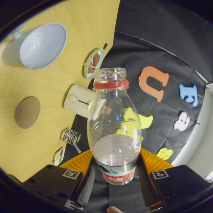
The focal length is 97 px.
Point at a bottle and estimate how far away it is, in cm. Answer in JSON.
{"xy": [114, 124], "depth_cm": 8.4}
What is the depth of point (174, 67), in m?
0.84
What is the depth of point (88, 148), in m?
0.77
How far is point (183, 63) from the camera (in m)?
0.83
